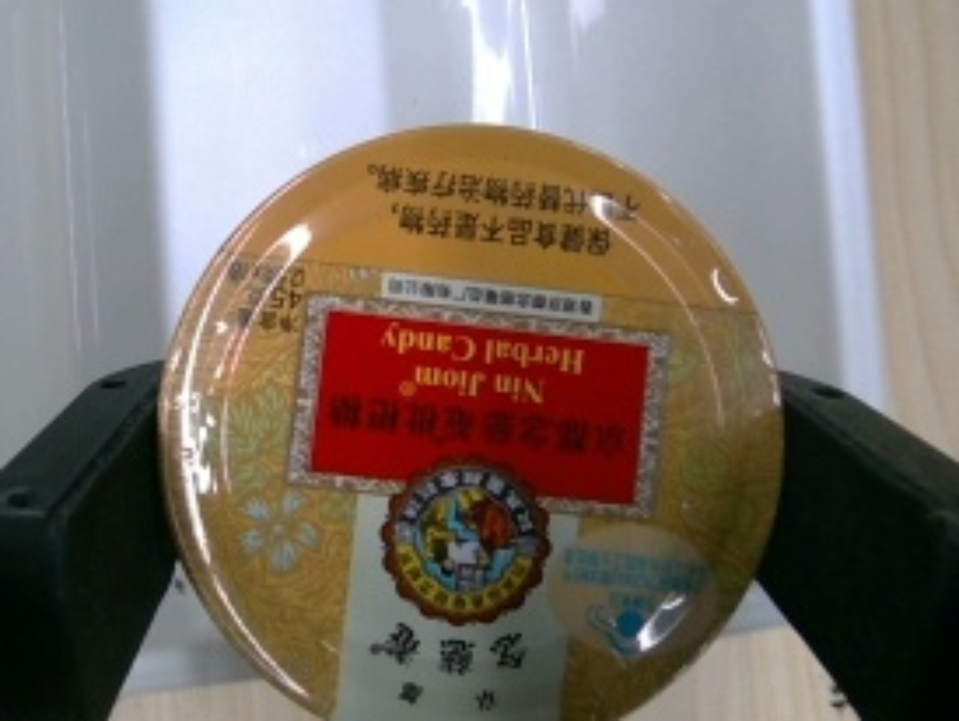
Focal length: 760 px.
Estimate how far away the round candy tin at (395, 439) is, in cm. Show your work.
True span ≈ 6.6 cm
Opposite edges: (166, 439), (778, 439)
Span in pixels = 778 − 166 = 612 px
Distance from the camera = focal length × true span / span in pixels = 760 × 6.6 / 612 = 8.2 cm
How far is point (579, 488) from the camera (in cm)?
8.0
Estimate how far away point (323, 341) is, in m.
0.080
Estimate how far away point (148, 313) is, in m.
0.243
